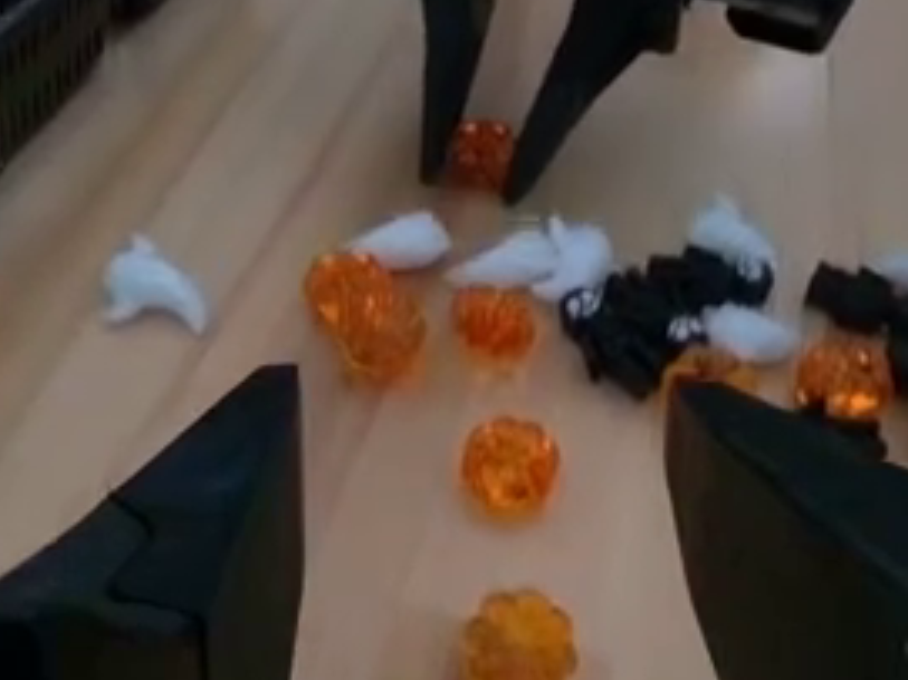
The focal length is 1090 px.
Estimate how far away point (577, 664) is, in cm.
21.8
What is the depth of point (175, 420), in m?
0.260
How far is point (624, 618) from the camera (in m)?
0.226
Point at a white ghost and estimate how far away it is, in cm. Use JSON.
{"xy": [145, 283], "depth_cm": 28.5}
